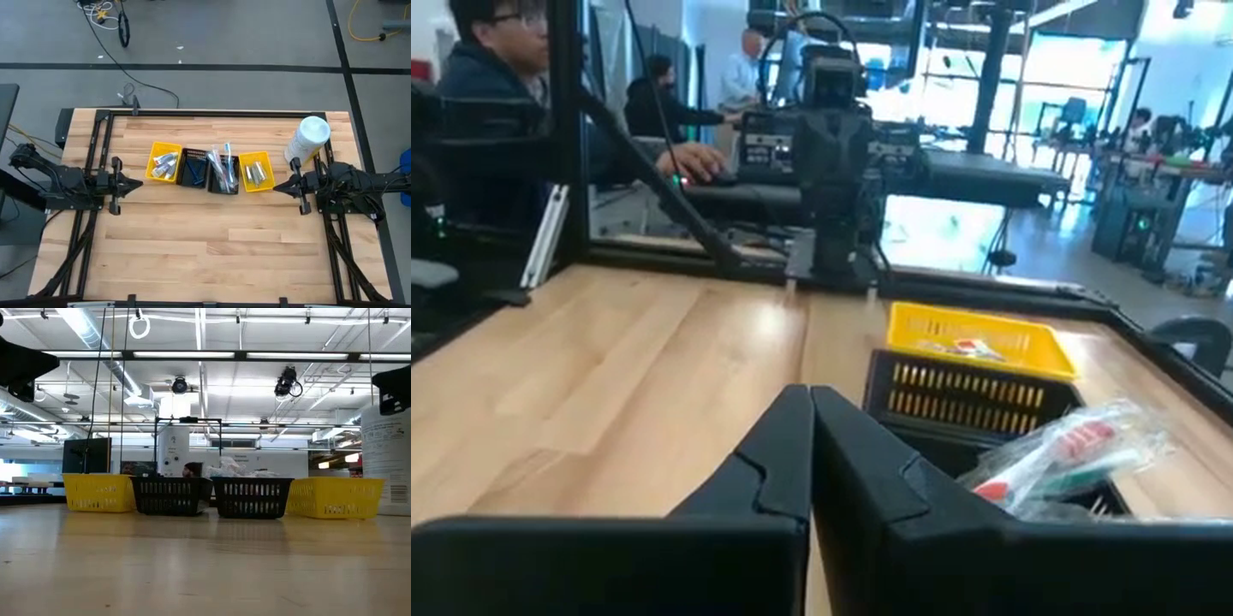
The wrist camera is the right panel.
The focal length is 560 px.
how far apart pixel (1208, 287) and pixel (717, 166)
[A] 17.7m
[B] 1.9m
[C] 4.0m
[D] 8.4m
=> C
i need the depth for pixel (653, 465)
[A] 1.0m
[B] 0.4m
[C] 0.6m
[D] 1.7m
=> B
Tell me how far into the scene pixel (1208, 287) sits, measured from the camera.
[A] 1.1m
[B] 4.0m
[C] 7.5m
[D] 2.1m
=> B
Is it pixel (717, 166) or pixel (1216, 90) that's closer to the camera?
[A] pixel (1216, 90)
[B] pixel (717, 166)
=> B
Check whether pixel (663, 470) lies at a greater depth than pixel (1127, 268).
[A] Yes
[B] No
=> B
